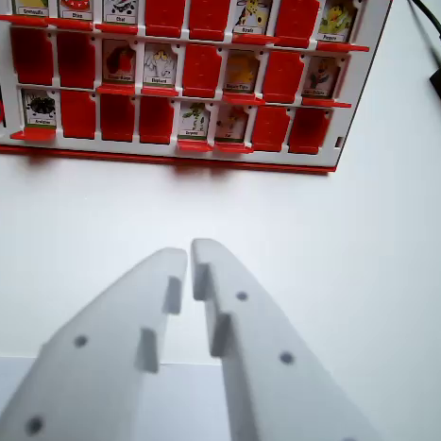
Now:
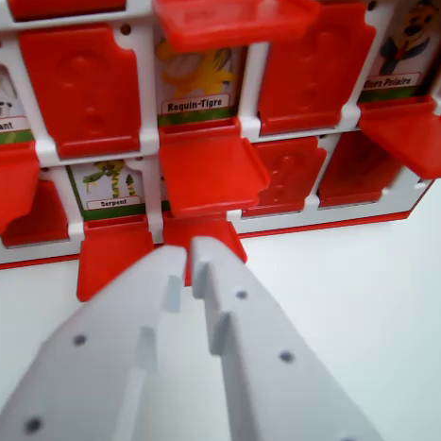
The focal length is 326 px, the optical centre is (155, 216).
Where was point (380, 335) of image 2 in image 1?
[320, 222]
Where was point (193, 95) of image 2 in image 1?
[237, 82]
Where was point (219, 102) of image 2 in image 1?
[246, 87]
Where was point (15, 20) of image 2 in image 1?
[189, 38]
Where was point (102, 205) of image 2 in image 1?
[186, 133]
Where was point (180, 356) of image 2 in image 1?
[212, 214]
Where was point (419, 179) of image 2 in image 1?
[336, 144]
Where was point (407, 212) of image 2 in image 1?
[334, 167]
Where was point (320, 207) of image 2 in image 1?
[289, 151]
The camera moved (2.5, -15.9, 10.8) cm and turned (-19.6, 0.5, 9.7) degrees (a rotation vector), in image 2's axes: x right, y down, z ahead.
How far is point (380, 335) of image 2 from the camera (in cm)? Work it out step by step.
Same point in image 1: (320, 222)
Lens distortion: small
With the camera's turn undone = (320, 222) rotated by (19.6, -0.5, -9.7) degrees = (317, 77)
Parallax in y = 77 - 335 = -258 px
Pixels from centre = 77 - 216 = -139 px
Depth = (focal length · move down - pixels from centre · move ahead) / parallax = (326 · (-15.9) - (-139) · 10.8) / (-258) = (-5183.4 - (-1501.2)) / (-258) = -3682.2 / (-258) = 14.3 cm
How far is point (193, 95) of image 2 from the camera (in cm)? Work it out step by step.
Same point in image 1: (237, 82)
Lens distortion: small
With the camera's turn undone = (237, 82) rotated by (19.6, -0.5, -9.7) degrees = (214, -92)
Parallax in y = -92 - 95 = -187 px
Pixels from centre = -92 - 216 = -308 px
Depth = (focal length · move down - pixels from centre · move ahead) / parallax = (326 · (-15.9) - (-308) · 10.8) / (-187) = (-5183.4 - (-3326.4)) / (-187) = -1857 / (-187) = 9.9 cm
